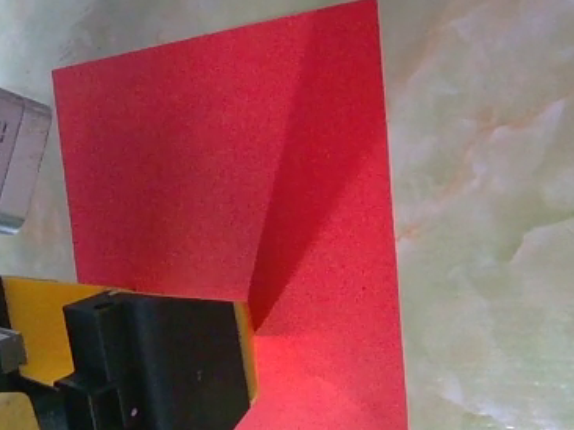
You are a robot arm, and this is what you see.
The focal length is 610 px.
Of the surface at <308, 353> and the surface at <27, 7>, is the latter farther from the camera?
yep
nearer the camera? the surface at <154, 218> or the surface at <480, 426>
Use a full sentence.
For the surface at <154, 218> versus the surface at <480, 426>, closer to the camera is the surface at <480, 426>.
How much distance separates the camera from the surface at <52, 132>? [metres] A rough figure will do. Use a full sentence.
The surface at <52, 132> appears at a camera distance of 0.32 m.
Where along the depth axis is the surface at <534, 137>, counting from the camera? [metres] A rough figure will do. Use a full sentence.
Relative to the camera, the surface at <534, 137> sits at a depth of 0.15 m.
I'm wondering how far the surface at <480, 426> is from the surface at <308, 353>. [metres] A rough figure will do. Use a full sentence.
The direct distance between the surface at <308, 353> and the surface at <480, 426> works out to 0.07 m.
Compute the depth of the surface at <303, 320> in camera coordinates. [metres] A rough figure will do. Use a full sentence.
The camera sees the surface at <303, 320> at a depth of 0.22 m.
